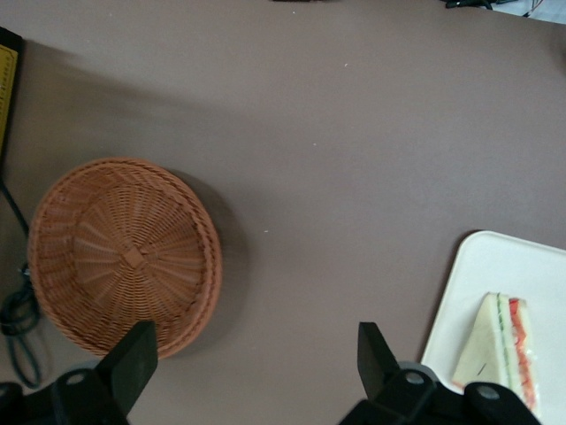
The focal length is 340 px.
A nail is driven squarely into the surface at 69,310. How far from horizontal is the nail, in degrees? 34
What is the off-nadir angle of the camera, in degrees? 9
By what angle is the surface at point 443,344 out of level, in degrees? 3
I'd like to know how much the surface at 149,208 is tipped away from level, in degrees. 3
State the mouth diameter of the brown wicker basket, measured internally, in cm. 27.0
